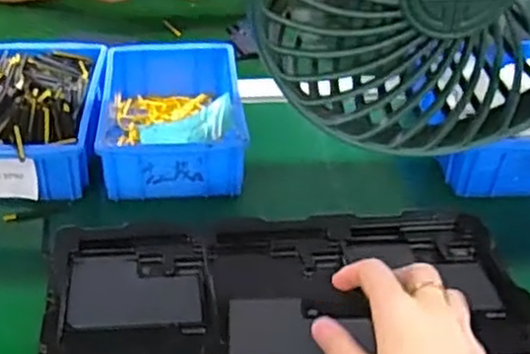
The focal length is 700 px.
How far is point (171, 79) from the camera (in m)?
0.669
